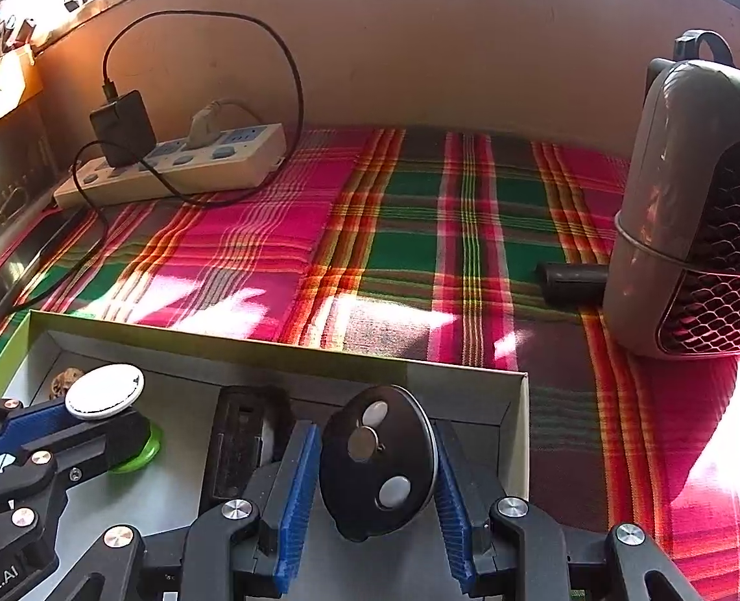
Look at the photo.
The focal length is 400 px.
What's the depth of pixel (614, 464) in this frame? ~122 mm
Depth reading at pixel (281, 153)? ~320 mm
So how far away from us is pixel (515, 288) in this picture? ~193 mm
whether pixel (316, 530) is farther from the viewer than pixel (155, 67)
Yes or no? no
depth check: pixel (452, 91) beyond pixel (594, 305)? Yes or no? yes
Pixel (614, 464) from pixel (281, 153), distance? ~320 mm
